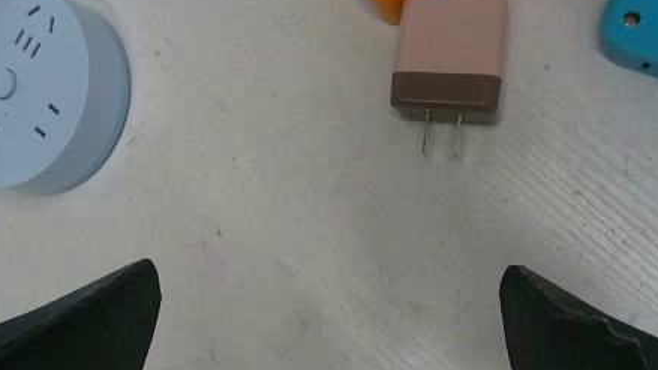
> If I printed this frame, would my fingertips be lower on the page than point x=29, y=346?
no
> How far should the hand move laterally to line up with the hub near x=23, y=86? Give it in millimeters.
left 150 mm
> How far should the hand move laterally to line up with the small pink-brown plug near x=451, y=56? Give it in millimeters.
right 42 mm
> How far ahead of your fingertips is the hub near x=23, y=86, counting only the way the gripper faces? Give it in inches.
approx. 5.4 in
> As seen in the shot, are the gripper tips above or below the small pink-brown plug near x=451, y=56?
below
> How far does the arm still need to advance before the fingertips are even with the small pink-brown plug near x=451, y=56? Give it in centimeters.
approx. 10.1 cm
